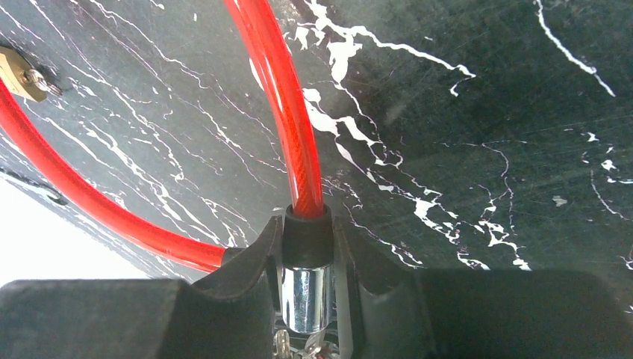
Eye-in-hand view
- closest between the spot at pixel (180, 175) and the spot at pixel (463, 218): The spot at pixel (463, 218).
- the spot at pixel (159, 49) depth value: 16.0 cm.
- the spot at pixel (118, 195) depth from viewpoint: 34.1 cm.
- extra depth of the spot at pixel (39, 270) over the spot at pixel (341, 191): 36.3 cm.
